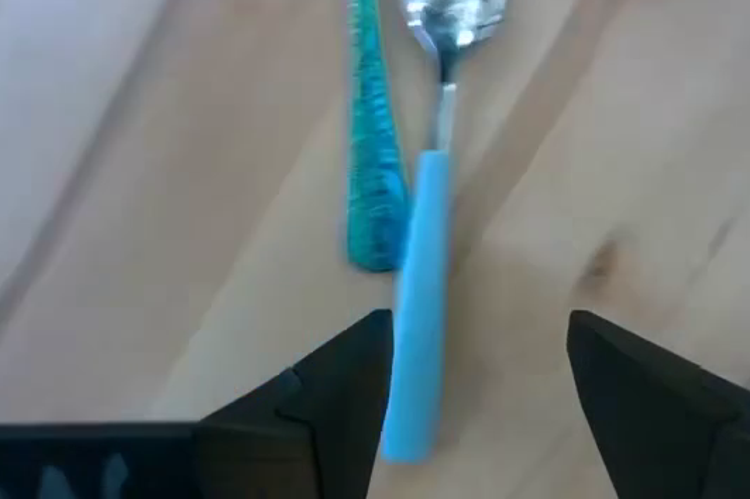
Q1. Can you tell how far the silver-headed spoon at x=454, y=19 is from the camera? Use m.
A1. Approximately 0.129 m

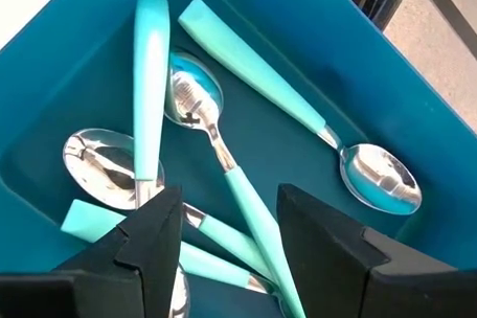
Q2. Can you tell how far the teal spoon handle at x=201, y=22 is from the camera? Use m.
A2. Approximately 0.191 m

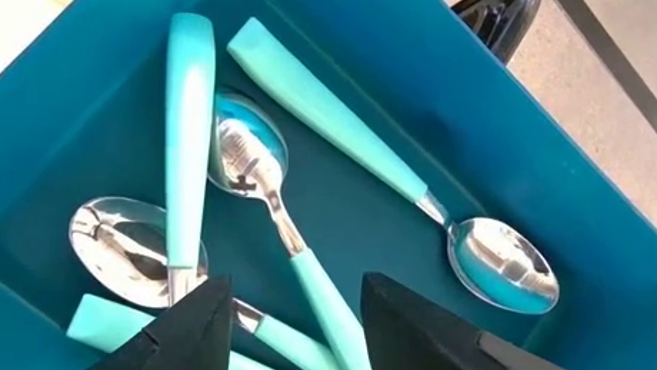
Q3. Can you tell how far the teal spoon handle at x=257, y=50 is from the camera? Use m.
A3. Approximately 0.190 m

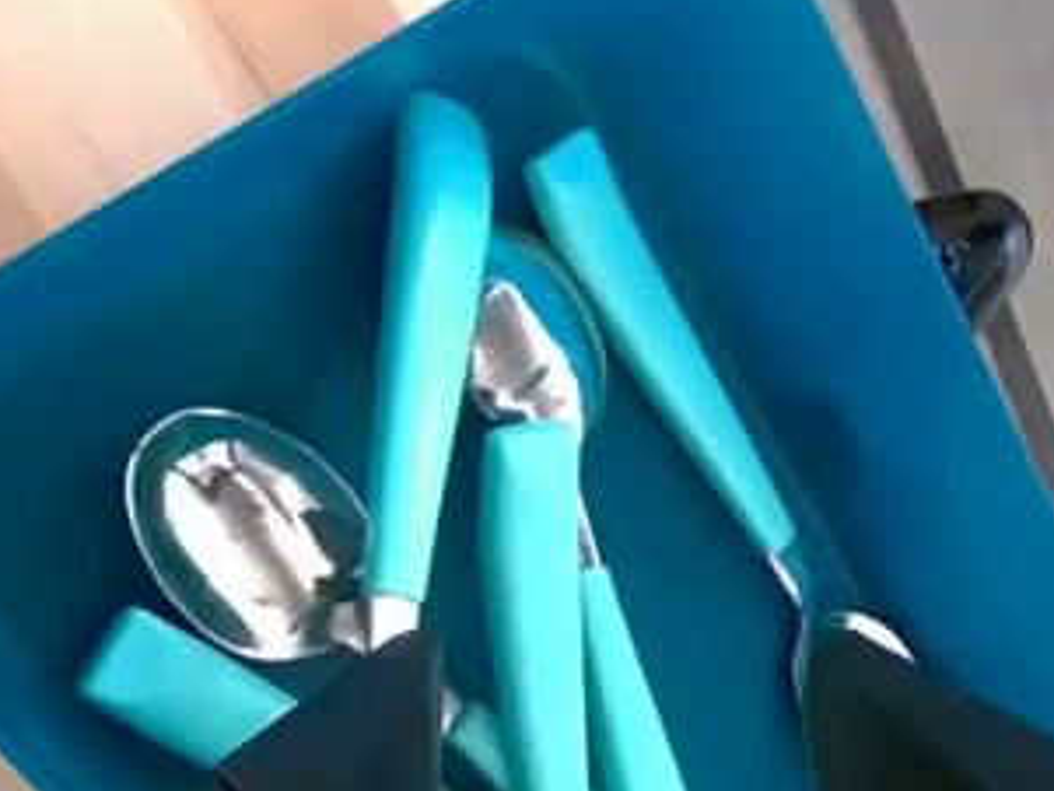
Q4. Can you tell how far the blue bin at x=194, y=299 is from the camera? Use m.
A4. Approximately 0.217 m

